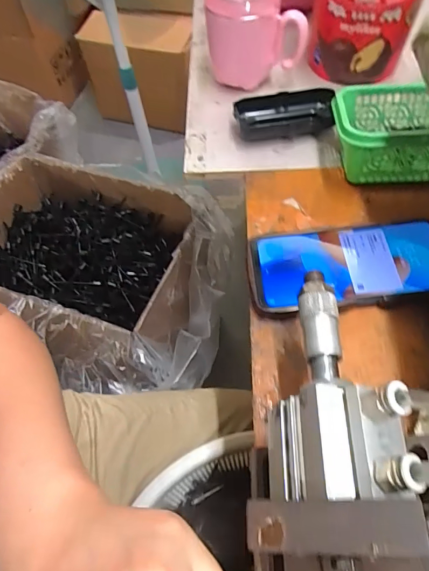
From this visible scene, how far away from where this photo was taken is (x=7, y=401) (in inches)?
9.43

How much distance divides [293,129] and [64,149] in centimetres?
79.9

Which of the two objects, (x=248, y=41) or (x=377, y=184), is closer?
(x=377, y=184)

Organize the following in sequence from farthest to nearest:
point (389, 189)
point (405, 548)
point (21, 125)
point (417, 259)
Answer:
point (21, 125) → point (389, 189) → point (417, 259) → point (405, 548)

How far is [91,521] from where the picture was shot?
0.545ft

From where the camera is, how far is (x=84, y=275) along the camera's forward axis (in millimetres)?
775

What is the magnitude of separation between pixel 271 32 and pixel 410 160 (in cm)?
21.3

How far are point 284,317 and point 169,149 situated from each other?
133.7 centimetres

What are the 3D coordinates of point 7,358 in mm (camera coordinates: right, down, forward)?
(-142, 51, 270)

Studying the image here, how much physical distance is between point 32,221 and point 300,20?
0.666m

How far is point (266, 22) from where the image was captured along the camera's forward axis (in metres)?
0.423

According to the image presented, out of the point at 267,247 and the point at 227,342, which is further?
the point at 227,342

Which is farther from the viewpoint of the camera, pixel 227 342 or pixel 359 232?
pixel 227 342

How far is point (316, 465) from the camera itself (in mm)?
177

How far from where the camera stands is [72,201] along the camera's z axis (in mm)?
884

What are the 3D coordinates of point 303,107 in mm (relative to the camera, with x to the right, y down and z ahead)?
(100, -196, 445)

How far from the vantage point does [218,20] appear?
0.431m

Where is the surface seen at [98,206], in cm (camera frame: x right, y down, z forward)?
(-24.5, -16.5, 85.2)

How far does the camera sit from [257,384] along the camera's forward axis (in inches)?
11.26

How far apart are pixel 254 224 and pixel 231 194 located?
1.018m

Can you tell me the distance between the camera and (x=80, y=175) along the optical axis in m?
0.844

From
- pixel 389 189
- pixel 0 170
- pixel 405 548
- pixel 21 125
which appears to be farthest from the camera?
pixel 21 125

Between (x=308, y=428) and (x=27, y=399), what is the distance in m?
0.172
